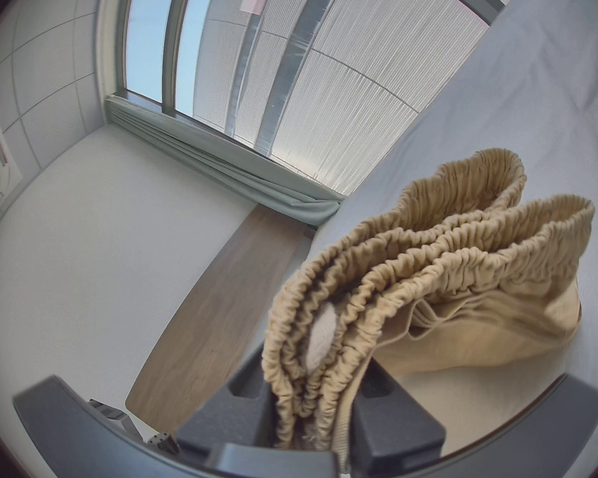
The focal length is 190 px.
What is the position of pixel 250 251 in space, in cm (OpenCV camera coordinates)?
(-29.3, 7.4, 109.8)

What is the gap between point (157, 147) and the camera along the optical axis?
126.6 centimetres

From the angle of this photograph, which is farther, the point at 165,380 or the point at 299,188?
the point at 299,188

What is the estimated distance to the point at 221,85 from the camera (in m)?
0.902

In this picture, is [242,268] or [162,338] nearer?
[162,338]

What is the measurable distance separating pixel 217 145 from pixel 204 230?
1.771 ft

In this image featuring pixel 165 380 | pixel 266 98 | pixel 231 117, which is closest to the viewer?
pixel 165 380

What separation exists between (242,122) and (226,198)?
533mm

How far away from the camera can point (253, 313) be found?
921 mm

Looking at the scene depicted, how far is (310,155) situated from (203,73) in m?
0.934

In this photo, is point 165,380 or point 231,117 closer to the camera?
point 165,380

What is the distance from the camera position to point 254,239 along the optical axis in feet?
3.765

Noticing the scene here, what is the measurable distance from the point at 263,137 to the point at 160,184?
824mm

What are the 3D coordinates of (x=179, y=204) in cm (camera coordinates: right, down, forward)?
(-81.0, -22.7, 111.9)

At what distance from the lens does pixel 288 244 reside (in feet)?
3.920

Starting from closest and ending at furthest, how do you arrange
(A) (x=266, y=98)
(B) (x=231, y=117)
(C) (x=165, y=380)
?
(C) (x=165, y=380), (A) (x=266, y=98), (B) (x=231, y=117)

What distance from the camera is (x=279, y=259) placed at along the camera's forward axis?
1.127m

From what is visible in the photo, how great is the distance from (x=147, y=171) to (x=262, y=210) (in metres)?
0.971

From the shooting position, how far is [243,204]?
1.287m

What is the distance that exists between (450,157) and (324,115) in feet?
2.418

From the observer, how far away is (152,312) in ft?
2.543

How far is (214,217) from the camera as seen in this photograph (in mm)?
1163

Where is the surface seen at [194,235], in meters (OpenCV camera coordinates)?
(-0.646, -0.021, 1.063)
